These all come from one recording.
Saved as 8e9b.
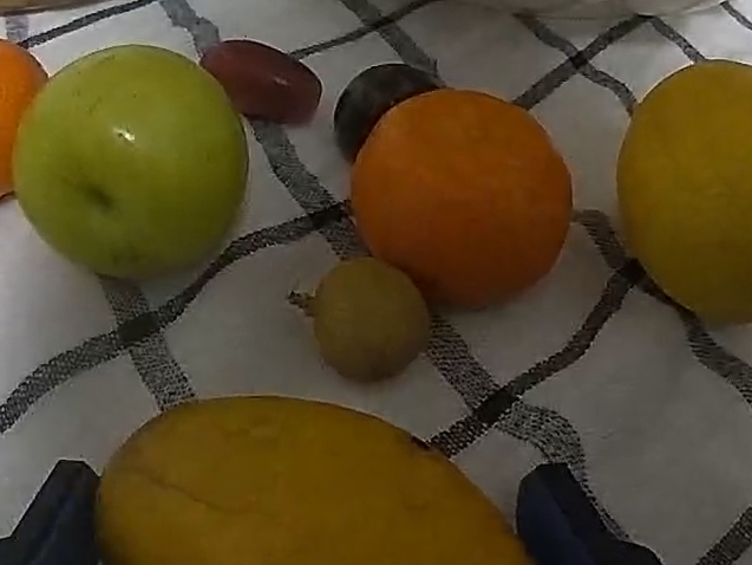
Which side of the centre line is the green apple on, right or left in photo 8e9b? left
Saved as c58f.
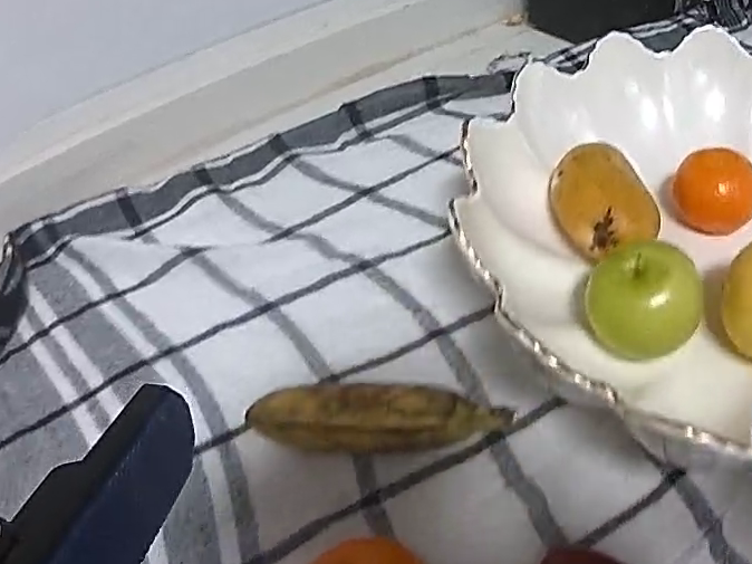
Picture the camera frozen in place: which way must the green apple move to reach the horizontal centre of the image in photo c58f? left
